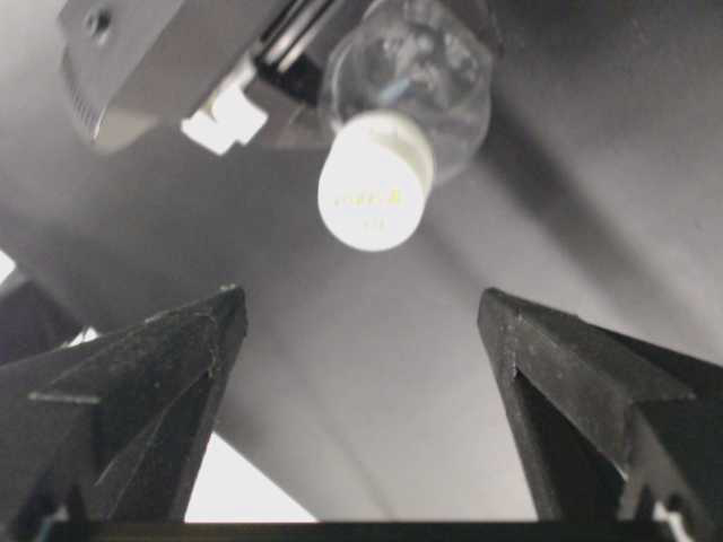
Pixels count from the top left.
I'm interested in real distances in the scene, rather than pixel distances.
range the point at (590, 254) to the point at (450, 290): 8.1 centimetres
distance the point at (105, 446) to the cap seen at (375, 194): 11.9 centimetres
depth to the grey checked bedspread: No grey checked bedspread in view
